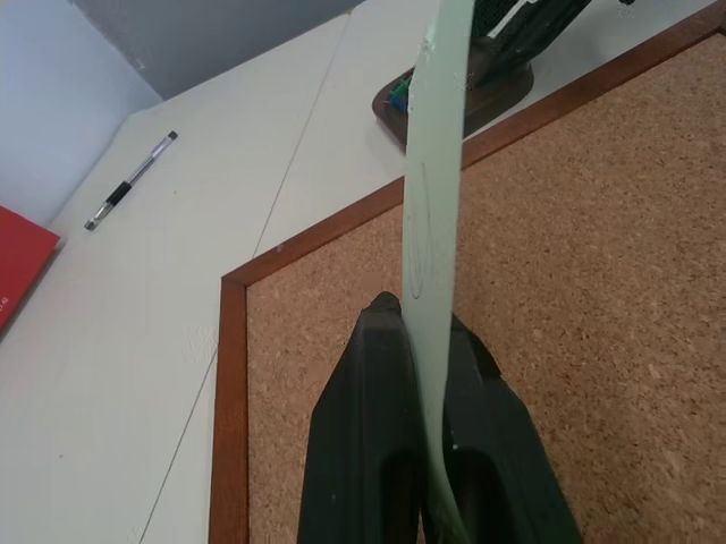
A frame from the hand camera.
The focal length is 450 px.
- In three-dimensional space, how far apart are the spot at pixel 613,244 and the spot at pixel 41,348 (metres)?
- roughly 0.408 metres
- I need the actual distance from the spot at pixel 112,73 to the spot at pixel 238,197, not the on-screen one. (in metres)
- roughly 0.484 metres
- The spot at pixel 238,197 — depth (metres)?
- roughly 0.343 metres
